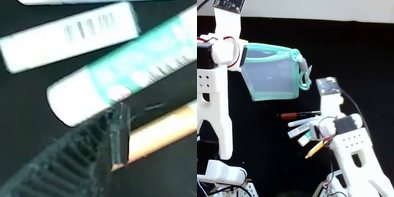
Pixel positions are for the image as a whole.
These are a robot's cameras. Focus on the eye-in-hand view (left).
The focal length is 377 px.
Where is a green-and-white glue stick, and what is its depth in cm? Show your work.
Position in the image: (140, 63)
Opposite edges: (124, 44), (147, 86)
Apparent size = √((147 - 124)² + (86 - 44)²) = 48 px
Physical size ≈ 2.2 cm
Depth = focal length · physical size / apparent size = 377 · 2.2 / 48 = 17.3 cm
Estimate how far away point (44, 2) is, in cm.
17.5
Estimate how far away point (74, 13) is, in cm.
18.1
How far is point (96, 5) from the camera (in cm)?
17.9
